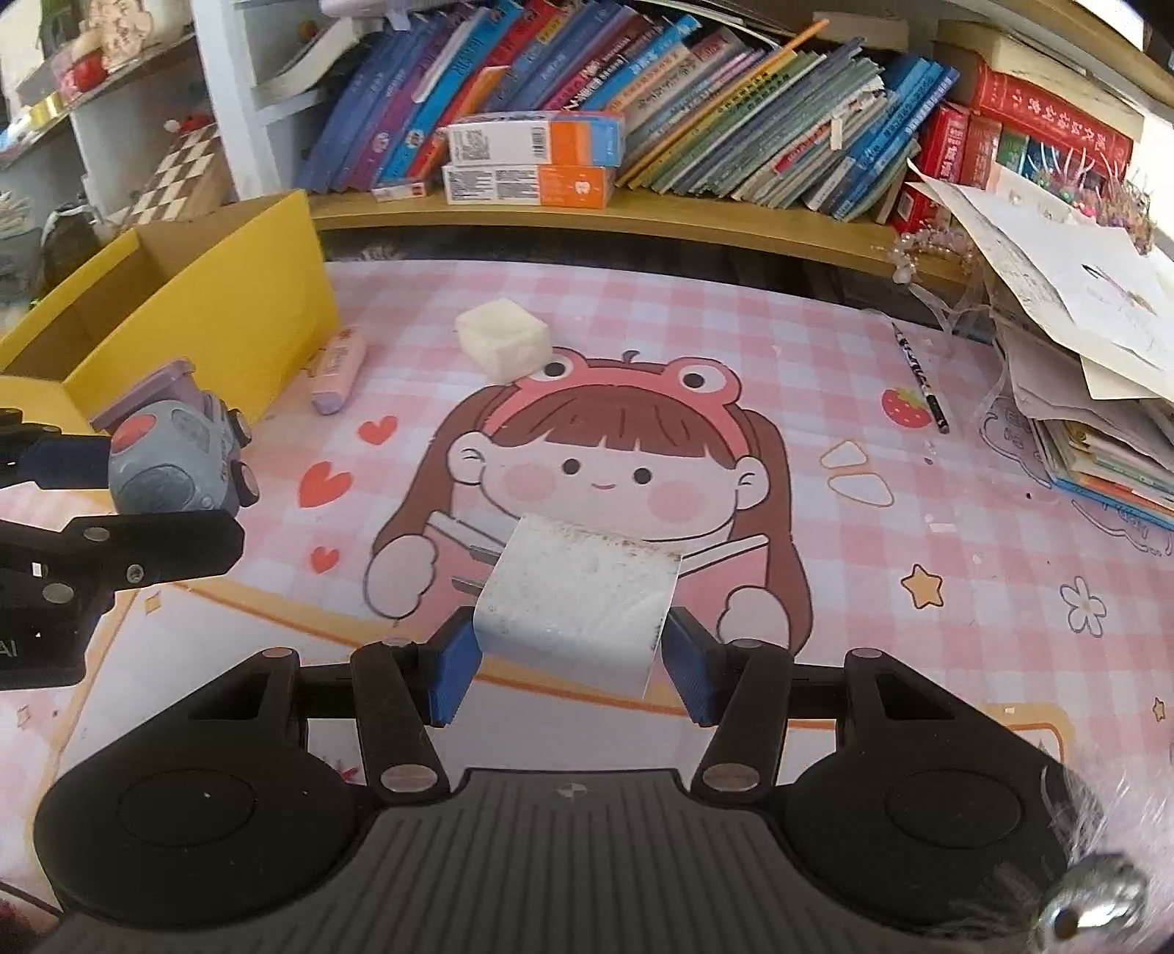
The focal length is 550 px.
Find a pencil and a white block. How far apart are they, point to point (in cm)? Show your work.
Pencil: at (907, 349), depth: about 34.8 cm
White block: at (507, 343), depth: about 31.7 cm
Offset in the image plane: about 29.3 cm
Depth offset = 34.8 - 31.7 = 3.1 cm
Total distance = sqrt(offset in the image plane^2 + depth offset^2) = sqrt(29.3^2 + 3.1^2) = 29.5 cm
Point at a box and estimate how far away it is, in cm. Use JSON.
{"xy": [564, 187], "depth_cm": 41.4}
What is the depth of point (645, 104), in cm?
39.0
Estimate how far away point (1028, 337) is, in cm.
26.1
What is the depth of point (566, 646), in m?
0.127
